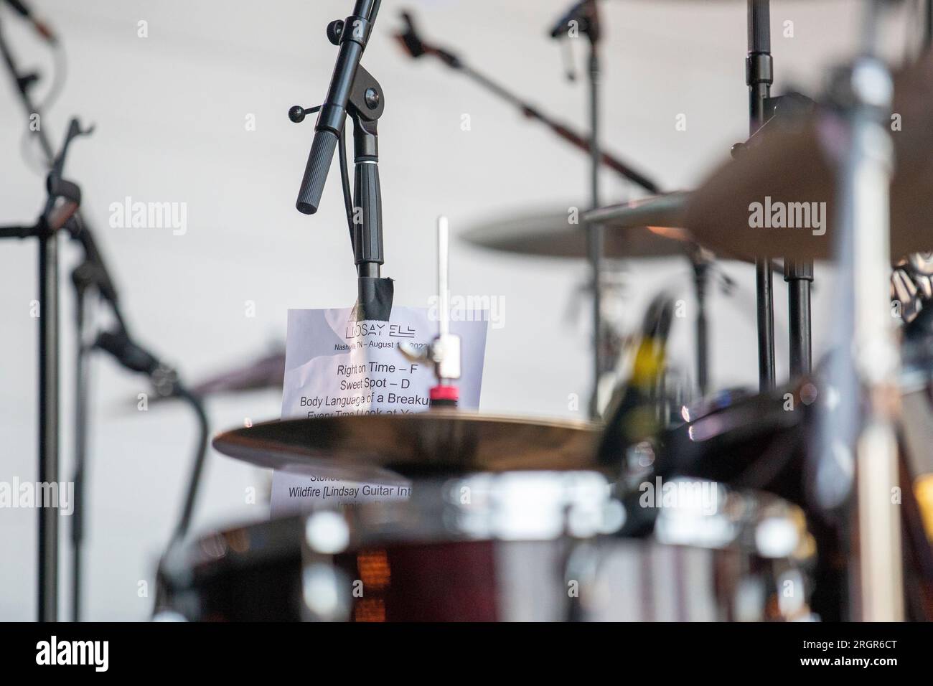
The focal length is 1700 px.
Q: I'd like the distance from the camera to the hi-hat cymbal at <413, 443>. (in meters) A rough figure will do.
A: around 1.5 meters
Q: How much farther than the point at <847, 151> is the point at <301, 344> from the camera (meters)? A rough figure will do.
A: around 0.5 meters
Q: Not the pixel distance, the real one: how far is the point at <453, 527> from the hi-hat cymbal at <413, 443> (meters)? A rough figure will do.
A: around 0.1 meters
